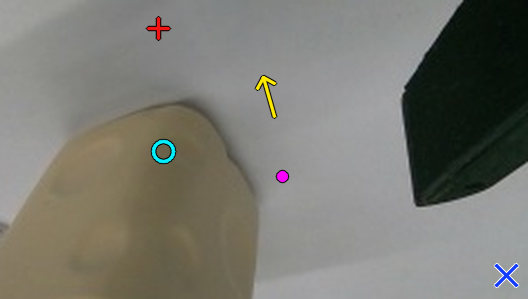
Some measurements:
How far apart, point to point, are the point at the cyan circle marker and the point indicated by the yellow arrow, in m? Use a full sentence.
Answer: Measured point to point, the point at the cyan circle marker and the point indicated by the yellow arrow are 0.054 metres apart.
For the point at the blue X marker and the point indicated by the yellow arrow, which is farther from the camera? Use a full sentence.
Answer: In terms of distance to the camera, between the point at the blue X marker and the point indicated by the yellow arrow the larger belongs to the point at the blue X marker.
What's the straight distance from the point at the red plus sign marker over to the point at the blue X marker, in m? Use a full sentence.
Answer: From the point at the red plus sign marker to the point at the blue X marker it is 0.213 metres.
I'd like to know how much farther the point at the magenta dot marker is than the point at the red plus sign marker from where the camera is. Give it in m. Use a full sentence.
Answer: Relative to the point at the red plus sign marker, the point at the magenta dot marker is further back by 0.040 metres.
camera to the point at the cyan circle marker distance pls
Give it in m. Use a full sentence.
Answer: The point at the cyan circle marker appears at a camera distance of 0.180 metres.
